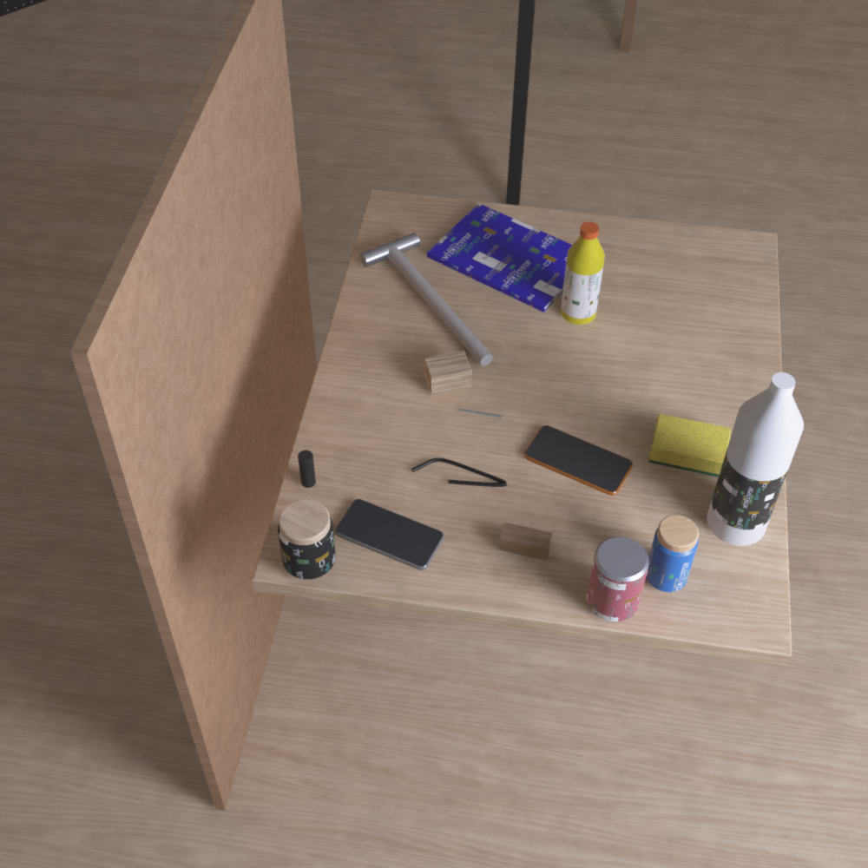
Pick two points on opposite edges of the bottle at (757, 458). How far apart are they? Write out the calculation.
True size ~ 8.5 cm
Endpoints: (727, 447), (787, 469)
Size in pixels = sqrt((787 - 727)**2 + (469 - 447)**2) = 64 px
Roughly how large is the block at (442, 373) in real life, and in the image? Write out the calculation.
True size ~ 7.5 cm
Endpoints: (425, 377), (471, 368)
Size in pixels = sqrt((471 - 425)**2 + (377 - 368)**2) = 47 px
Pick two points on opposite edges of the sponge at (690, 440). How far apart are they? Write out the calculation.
True size ~ 8.0 cm
Endpoints: (684, 470), (695, 421)
Size in pixels = sqrt((695 - 684)**2 + (470 - 421)**2) = 50 px
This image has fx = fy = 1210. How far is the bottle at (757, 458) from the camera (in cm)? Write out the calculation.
Distance from the camera = focal length * true size / size in pixels = 1210 * 8.5 / 64 = 160.7 cm
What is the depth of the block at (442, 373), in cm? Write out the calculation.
Distance from the camera = focal length * true size / size in pixels = 1210 * 7.5 / 47 = 193.1 cm
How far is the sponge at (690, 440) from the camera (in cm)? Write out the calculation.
Distance from the camera = focal length * true size / size in pixels = 1210 * 8.0 / 50 = 193.6 cm
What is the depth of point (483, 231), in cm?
222.7
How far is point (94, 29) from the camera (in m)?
4.21
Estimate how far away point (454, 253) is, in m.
2.19
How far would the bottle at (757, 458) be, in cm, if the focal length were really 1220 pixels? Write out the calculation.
Distance from the camera = focal length * true size / size in pixels = 1220 * 8.5 / 64 = 162.0 cm
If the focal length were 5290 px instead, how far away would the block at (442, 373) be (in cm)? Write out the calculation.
Distance from the camera = focal length * true size / size in pixels = 5290 * 7.5 / 47 = 844.1 cm
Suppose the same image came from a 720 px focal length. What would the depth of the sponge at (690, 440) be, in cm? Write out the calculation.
Distance from the camera = focal length * true size / size in pixels = 720 * 8.0 / 50 = 115.2 cm
